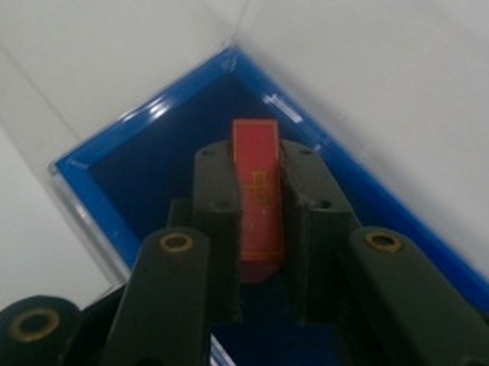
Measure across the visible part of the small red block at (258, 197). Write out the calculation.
Physical size ~ 3.9 cm
Edge pixels: (254, 120), (264, 279)
Size in pixels = sqrt((264 - 254)**2 + (279 - 120)**2) = 159 px
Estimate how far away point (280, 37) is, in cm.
19.1
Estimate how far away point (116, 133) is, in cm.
15.0
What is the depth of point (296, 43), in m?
0.189
